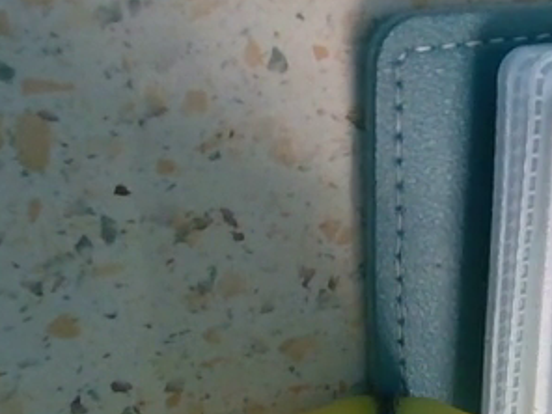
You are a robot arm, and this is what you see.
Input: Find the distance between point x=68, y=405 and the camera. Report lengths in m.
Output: Approximately 0.08 meters
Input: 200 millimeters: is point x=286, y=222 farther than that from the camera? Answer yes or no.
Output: No
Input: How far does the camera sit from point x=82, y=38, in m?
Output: Approximately 0.07 meters
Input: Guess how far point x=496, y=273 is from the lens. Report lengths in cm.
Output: Approximately 8 centimeters
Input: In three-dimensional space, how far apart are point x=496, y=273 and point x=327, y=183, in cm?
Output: Approximately 2 centimeters
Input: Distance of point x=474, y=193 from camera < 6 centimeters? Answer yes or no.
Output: No
